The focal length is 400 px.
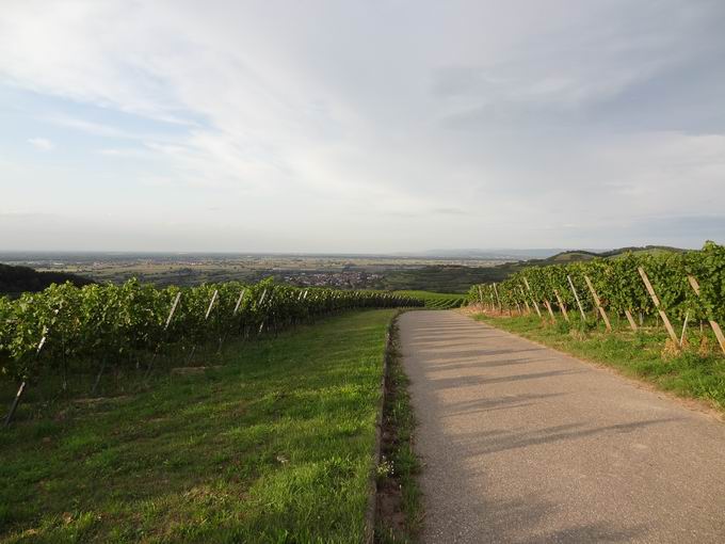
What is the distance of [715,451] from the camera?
4.93 metres

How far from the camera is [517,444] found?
5.33 m

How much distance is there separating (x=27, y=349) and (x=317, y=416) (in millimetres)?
5630

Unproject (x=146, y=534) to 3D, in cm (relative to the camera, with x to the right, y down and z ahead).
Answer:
(-183, 223, 344)

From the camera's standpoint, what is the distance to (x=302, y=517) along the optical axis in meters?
3.54

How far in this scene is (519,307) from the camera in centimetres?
2869

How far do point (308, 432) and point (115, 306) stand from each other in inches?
277

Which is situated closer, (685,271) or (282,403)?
(282,403)

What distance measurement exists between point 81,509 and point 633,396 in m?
8.41

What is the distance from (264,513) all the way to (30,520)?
2.27 m

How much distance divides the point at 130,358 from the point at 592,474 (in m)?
10.4

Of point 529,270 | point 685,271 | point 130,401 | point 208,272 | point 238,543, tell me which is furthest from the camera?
point 208,272

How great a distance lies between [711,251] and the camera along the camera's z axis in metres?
10.0

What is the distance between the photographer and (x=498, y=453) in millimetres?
5059

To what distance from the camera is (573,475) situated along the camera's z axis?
4.41 metres

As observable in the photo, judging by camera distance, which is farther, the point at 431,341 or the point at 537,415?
the point at 431,341

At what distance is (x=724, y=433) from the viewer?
18.0ft

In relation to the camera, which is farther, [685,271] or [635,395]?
[685,271]

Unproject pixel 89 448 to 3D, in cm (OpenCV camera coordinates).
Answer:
(-375, 242, 555)

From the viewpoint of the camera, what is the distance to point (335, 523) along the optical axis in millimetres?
3430

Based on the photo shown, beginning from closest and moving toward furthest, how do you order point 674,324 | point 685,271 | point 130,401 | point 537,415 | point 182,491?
point 182,491
point 537,415
point 130,401
point 685,271
point 674,324

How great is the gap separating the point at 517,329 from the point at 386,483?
52.9 feet

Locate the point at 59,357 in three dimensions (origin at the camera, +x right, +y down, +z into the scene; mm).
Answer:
(-6392, 1809, 8523)
